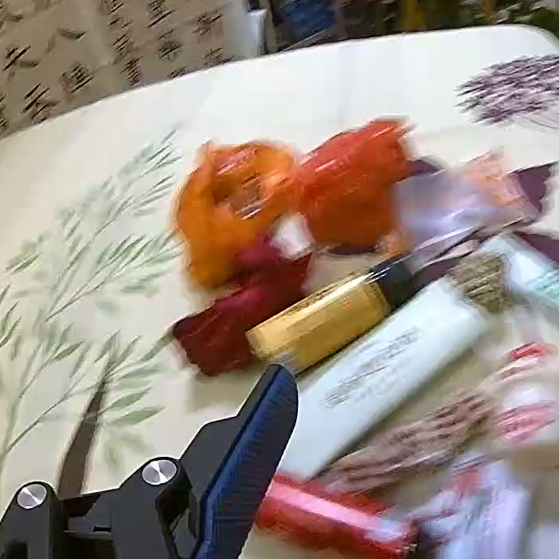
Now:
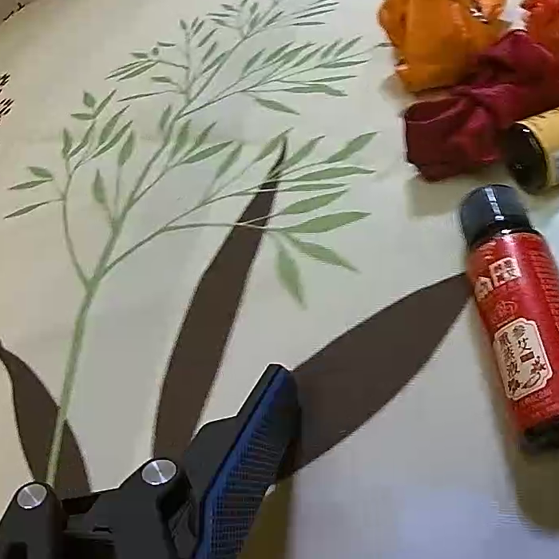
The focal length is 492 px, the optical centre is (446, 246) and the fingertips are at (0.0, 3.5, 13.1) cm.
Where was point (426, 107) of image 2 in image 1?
[186, 321]
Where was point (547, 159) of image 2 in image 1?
[269, 362]
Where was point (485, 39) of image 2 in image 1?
[251, 235]
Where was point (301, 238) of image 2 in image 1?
[119, 430]
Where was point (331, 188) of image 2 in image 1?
[140, 386]
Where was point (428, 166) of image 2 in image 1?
[202, 365]
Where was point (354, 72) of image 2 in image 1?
[171, 266]
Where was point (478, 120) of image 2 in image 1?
[224, 329]
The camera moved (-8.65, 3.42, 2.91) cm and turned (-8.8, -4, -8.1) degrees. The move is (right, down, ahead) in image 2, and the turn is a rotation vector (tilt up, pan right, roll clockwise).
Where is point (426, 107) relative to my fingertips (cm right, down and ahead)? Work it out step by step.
Match in image 1: (186, 321)
Lens distortion: too large to triangulate
Estimated depth ≈ 15.6 cm
Right of the camera = (x − centre x) × depth / focal length = (426 − 446) × 15.6 / 492 = -0.6 cm
Down from the camera = (y − centre y) × depth / focal length = (107 − 246) × 15.6 / 492 = -4.4 cm
Offset = (right, down, depth) − fingertips = (-0.6, -4.4, 15.6) − (0.0, 3.5, 13.1) = (-0.6, -7.9, 2.5) cm
Between the fingers? no
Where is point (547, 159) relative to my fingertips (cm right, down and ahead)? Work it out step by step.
Match in image 1: (269, 362)
Lens distortion: noticeable, but triangulation still works here
Without the rotation = (269, 362) rotated by (8.8, 4, 8.1) degrees = (301, 261)
Parallax in x = 301 − 547 = -246 px
Pixels from centre = 301 − 446 = -145 px
Depth = (focal length × move right − pixels from centre × move ahead) / parallax = (492 × (-8.65) − (-145) × 2.91) / (-246) = (-4255.8 − (-421.95)) / (-246) = -3833.85 / (-246) = 15.6 cm
Right of the camera = (x − centre x) × depth / focal length = (547 − 446) × 15.6 / 492 = 3.2 cm
Down from the camera = (y − centre y) × depth / focal length = (159 − 246) × 15.6 / 492 = -2.8 cm
Offset = (right, down, depth) − fingertips = (3.2, -2.8, 15.6) − (0.0, 3.5, 13.1) = (3.2, -6.3, 2.5) cm
Between the fingers? no
